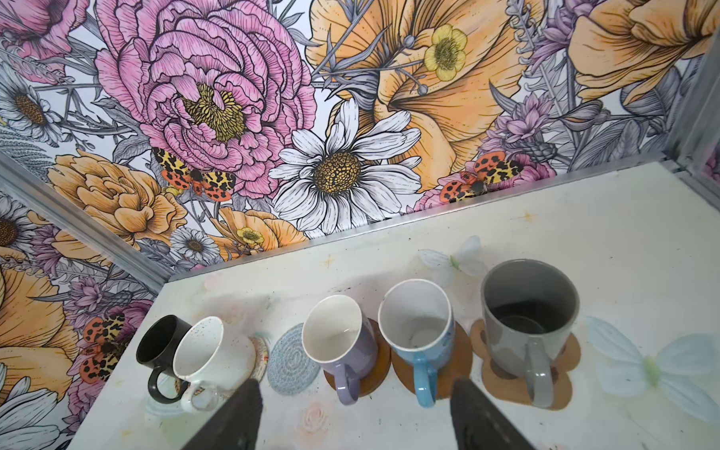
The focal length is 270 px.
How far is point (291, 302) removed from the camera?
528mm

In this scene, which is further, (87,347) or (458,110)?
(87,347)

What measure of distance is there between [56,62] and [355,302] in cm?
58.4

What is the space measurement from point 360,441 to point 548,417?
219 mm

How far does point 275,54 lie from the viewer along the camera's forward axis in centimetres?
40.5

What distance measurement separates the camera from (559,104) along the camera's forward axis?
43.6 cm

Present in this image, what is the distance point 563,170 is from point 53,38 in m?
0.861

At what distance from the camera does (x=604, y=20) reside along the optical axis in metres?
0.367

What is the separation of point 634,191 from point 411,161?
34.3cm

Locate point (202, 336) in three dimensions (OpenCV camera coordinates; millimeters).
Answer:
(-268, 177, 441)

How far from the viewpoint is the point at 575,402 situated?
284 mm

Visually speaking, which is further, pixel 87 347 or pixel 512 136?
pixel 87 347

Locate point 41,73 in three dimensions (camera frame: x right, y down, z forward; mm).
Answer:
(-516, -230, 438)

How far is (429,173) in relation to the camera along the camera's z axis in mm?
528

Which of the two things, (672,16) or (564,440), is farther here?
(672,16)

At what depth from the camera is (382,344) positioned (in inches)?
15.45

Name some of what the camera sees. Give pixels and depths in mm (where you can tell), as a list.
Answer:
- grey mug (529,318)
- tan paw-shaped coaster (507,379): 313 mm

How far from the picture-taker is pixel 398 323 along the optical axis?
1.126 feet
